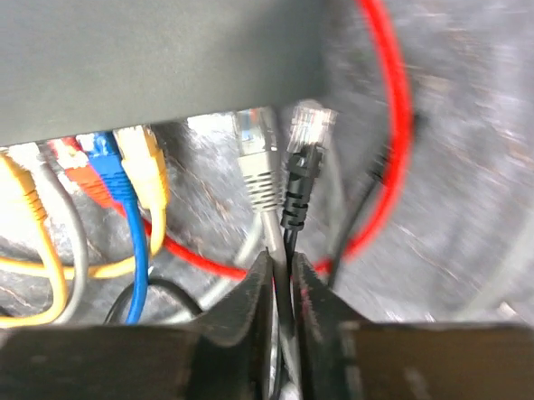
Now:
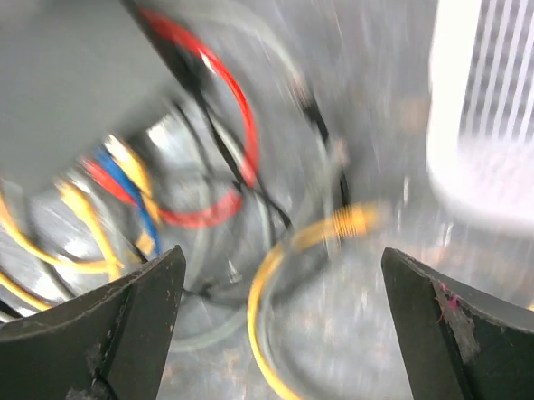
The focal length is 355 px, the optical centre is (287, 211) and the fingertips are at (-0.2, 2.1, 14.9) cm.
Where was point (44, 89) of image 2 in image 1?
out of view
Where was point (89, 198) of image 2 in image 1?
[31, 180]
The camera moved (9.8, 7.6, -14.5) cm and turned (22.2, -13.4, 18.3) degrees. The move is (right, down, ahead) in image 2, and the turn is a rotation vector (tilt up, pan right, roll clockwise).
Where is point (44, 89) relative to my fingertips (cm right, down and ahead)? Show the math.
Same point in image 1: out of view, so can't triangulate
Depth ≈ 25.5 cm
Right of the camera ≈ -17.7 cm
Down from the camera ≈ -8.9 cm
From the fingertips = (right, down, depth) - fingertips = (-17.7, -8.9, 25.5) - (-0.2, 2.1, 14.9) = (-17.5, -11.0, 10.6) cm
Between the fingers? no
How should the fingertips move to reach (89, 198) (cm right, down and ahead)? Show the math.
Same point in image 1: (31, 180)
Lens distortion: small
Corrected for the turn = (31, 180) rotated by (-22.2, 13.4, -18.3) degrees = (150, 382)
Disparity in y = 382 - 198 = 184 px
Pixels from centre = 382 - 211 = 171 px
Depth = (focal length × move down - pixels from centre × move ahead) / disparity = (355 × 7.6 - 171 × (-14.5)) / 184 = (2698 - (-2479.5)) / 184 = 5177.5 / 184 = 28.1 cm
Right of the camera ≈ -15.8 cm
Down from the camera ≈ -1.1 cm
From the fingertips = (right, down, depth) - fingertips = (-15.8, -1.1, 28.1) - (-0.2, 2.1, 14.9) = (-15.6, -3.2, 13.2) cm
Between the fingers? no
